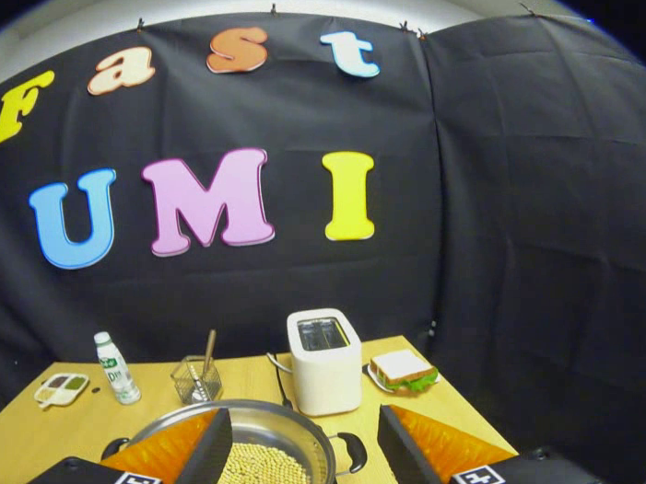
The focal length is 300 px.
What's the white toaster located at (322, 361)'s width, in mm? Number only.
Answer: 124
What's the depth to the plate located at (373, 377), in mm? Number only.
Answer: 614
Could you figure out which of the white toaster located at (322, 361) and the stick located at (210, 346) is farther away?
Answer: stick
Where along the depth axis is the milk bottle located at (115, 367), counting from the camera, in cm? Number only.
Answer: 55.4
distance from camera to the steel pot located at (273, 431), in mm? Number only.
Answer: 408
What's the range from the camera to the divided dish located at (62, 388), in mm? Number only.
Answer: 580
